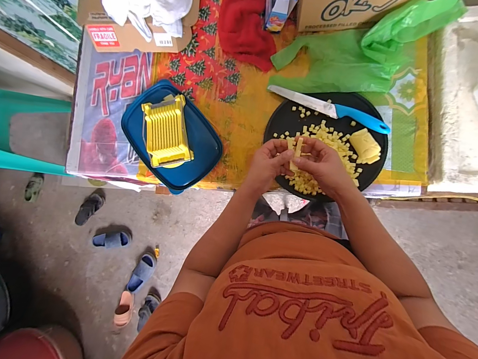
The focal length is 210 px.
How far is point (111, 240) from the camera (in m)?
1.395
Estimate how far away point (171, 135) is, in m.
0.571
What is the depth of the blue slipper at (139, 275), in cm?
136.7
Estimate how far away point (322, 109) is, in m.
0.524
